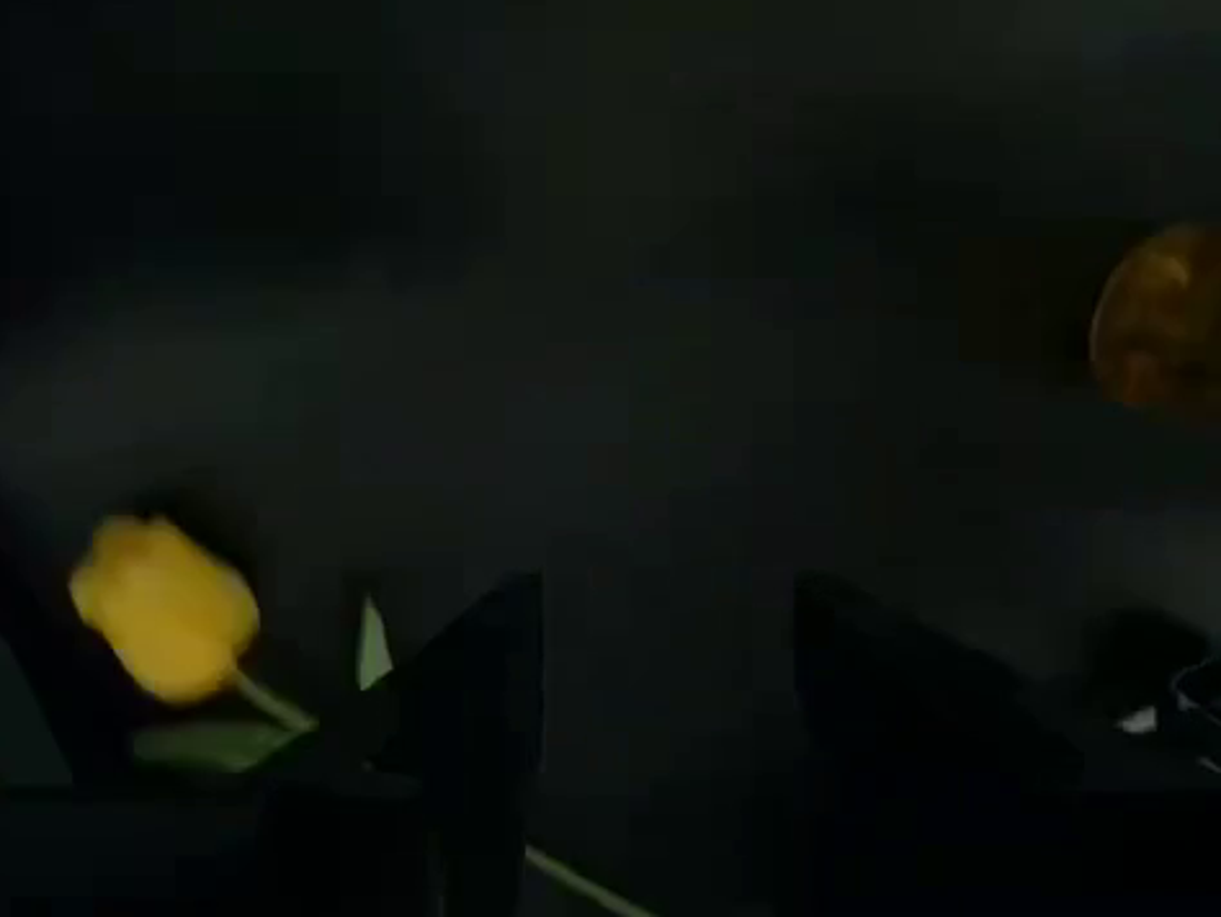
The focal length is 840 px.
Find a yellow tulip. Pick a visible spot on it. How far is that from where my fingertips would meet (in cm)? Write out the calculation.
Where the fingertips would meet: pixel (670, 606), depth ≈ 11.0 cm
Yellow tulip: pixel (160, 596), depth ≈ 23.1 cm
Ahead = object depth - fingertip depth = 23.1 - 11.0 = 12.1 cm
Right of the fingertips ≈ -13.0 cm
Down from the fingertips ≈ 1.9 cm
Total distance = √(ahead² + right² + down²) = √(12.1² + (-13.0)² + 1.9²) = 17.9 cm
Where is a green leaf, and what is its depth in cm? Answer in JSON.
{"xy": [207, 745], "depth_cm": 27.6}
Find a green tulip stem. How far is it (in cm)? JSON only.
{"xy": [274, 707], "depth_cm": 28.0}
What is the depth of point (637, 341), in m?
0.281
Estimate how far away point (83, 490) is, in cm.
24.0
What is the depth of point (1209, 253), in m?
0.280
